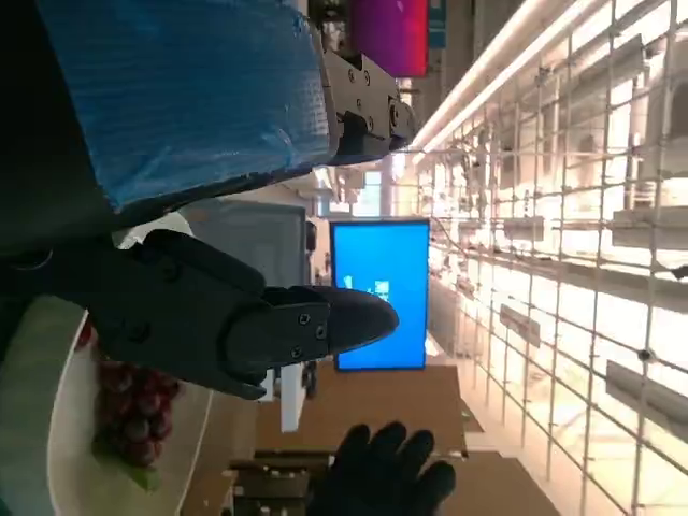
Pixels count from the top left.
Q1. Give a pixel on the grapes, and its distance along the optical axis in centimeters.
A1. (130, 413), 35 centimeters

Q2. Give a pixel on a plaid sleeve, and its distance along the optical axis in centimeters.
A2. Not in view.

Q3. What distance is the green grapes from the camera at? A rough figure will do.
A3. Not visible.

